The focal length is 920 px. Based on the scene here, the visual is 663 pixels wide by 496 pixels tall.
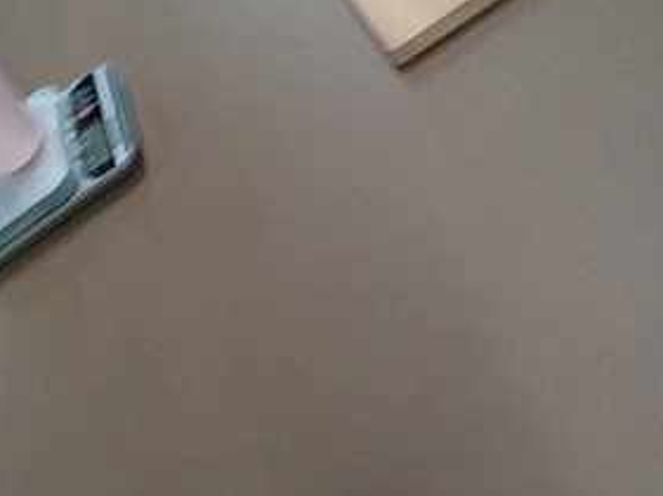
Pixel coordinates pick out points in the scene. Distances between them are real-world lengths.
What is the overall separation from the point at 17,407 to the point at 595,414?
0.409 m

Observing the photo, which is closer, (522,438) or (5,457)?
(522,438)

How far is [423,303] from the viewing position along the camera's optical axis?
52.3cm

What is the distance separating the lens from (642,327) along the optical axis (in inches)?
17.70

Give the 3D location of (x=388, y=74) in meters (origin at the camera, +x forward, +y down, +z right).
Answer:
(0.645, -0.121, 0.039)

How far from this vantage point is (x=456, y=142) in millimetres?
578

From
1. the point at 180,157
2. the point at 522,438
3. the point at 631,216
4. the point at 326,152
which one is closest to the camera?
the point at 522,438

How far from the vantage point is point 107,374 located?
2.023 feet

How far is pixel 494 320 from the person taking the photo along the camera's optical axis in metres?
0.493

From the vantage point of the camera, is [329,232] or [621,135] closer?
[621,135]

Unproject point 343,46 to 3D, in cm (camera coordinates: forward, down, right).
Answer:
(68.7, -15.0, 0.8)

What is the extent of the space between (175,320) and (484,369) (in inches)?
9.04

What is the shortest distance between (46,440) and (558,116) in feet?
1.294

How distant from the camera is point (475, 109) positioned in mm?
586

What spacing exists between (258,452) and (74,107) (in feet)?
1.315

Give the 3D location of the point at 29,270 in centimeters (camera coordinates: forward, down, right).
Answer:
(72.7, 1.8, -24.3)

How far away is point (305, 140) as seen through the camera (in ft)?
2.132

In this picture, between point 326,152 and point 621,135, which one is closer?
point 621,135

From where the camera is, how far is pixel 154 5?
2.816 ft

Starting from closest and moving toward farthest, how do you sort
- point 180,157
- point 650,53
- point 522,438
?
point 522,438 < point 650,53 < point 180,157

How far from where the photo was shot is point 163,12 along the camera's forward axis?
84.3 cm

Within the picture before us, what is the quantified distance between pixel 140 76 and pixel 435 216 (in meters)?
0.363

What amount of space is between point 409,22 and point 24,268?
359 millimetres
